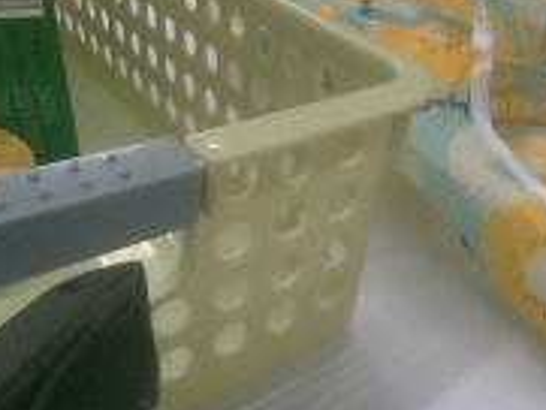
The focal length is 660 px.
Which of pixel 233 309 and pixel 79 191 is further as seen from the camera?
pixel 233 309

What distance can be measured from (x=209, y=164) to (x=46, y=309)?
4.1 cm

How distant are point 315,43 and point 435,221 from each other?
9.7 cm

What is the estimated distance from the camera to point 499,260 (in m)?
0.196

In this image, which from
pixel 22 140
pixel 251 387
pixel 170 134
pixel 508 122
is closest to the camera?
pixel 251 387

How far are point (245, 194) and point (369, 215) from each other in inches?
1.77

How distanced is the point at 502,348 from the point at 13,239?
146 millimetres

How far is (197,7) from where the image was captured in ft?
0.750

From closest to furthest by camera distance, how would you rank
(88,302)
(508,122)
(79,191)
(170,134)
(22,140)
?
(88,302) < (79,191) < (22,140) < (170,134) < (508,122)

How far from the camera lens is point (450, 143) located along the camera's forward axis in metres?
0.223

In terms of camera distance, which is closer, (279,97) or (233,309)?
(233,309)

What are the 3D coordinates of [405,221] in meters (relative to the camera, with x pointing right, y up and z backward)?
(0.051, -0.006, -0.245)

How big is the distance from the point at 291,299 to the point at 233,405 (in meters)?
0.033

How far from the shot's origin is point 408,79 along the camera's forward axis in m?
0.148

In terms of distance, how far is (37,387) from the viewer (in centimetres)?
6.8

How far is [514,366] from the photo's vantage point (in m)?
0.185

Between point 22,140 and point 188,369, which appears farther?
point 22,140

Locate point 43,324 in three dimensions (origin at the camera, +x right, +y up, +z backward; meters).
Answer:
(-0.025, -0.014, -0.078)

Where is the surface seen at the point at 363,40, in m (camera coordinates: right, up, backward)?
(0.023, 0.042, -0.168)

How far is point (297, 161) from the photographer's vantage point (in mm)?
139

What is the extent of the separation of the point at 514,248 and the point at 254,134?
105 millimetres

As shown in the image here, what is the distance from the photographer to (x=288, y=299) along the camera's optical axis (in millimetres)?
167

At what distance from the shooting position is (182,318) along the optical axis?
14.7 cm
